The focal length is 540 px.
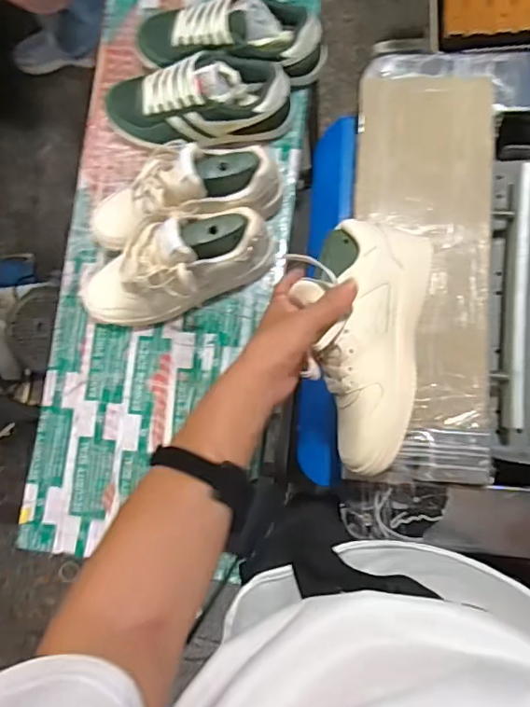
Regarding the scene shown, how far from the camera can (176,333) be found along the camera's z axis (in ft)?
2.463

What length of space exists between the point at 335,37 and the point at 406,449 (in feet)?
4.171

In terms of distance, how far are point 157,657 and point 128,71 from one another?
76.2cm

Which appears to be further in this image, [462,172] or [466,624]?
[462,172]

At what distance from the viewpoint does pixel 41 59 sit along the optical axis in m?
1.526

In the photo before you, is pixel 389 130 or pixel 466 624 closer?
pixel 466 624

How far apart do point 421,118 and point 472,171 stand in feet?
0.299

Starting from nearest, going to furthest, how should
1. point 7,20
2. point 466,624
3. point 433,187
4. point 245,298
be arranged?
point 466,624 < point 433,187 < point 245,298 < point 7,20

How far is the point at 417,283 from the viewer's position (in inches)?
22.03

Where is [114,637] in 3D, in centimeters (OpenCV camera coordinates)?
(-9.8, 18.6, 35.6)

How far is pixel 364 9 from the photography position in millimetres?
1478

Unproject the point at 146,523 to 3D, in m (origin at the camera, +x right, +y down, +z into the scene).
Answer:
(-0.088, 0.127, 0.405)

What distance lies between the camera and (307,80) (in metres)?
0.748

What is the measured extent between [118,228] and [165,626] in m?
0.506

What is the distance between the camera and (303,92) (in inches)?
29.72

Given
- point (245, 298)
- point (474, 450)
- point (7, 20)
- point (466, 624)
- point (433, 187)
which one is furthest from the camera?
point (7, 20)

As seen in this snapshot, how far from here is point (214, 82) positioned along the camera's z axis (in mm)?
675

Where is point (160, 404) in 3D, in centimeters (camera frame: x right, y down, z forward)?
(-14.4, 7.0, 74.5)

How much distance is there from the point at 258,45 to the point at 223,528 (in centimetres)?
60.0

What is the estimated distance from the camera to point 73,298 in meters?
0.778

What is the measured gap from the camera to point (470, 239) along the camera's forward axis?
0.636 metres

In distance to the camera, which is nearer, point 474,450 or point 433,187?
point 474,450

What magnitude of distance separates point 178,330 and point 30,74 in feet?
4.061
